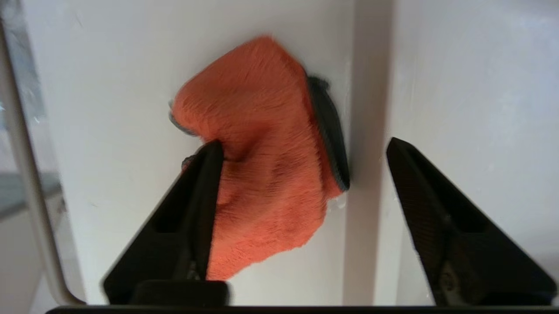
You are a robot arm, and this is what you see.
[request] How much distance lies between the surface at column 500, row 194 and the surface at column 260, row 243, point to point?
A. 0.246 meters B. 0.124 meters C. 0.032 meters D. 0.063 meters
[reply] A. 0.246 meters
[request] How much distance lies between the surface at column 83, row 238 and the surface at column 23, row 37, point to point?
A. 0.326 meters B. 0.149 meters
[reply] B. 0.149 meters
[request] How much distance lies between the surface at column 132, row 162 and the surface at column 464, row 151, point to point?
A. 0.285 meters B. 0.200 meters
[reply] A. 0.285 meters
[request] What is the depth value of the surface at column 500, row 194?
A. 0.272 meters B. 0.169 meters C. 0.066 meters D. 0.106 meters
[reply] A. 0.272 meters
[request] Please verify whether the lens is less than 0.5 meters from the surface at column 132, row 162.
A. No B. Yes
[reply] B. Yes
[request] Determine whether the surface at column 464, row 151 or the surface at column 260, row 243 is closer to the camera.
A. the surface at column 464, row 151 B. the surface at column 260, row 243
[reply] B. the surface at column 260, row 243
